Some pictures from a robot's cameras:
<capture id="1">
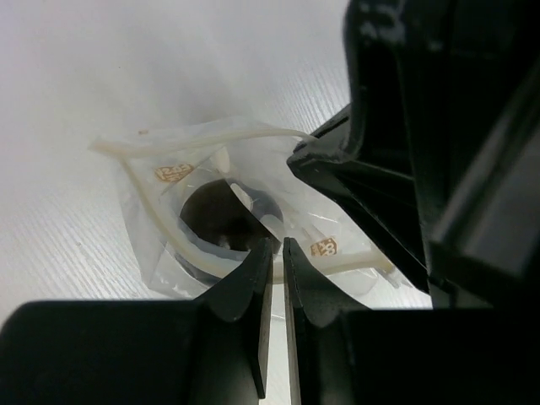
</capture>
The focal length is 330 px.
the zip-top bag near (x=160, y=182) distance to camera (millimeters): 198
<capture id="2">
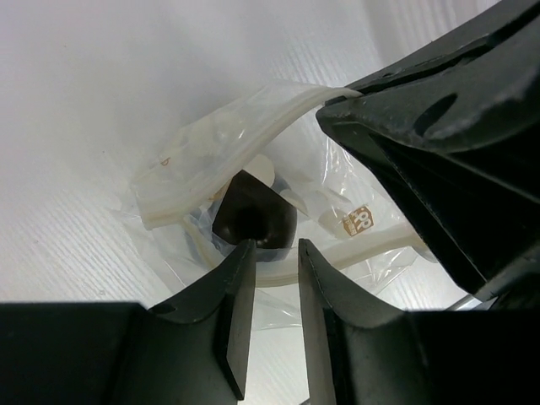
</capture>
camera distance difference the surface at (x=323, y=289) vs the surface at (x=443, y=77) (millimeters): 24
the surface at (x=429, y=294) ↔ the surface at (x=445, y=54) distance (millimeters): 244
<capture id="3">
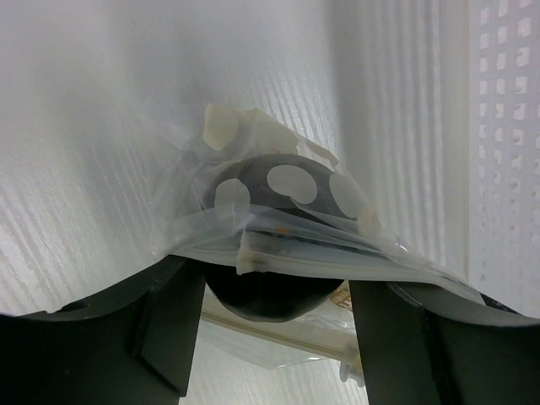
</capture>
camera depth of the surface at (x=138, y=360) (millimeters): 75
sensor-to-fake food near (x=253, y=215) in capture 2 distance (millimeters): 165
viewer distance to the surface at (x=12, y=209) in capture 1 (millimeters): 205
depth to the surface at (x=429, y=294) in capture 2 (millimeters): 268
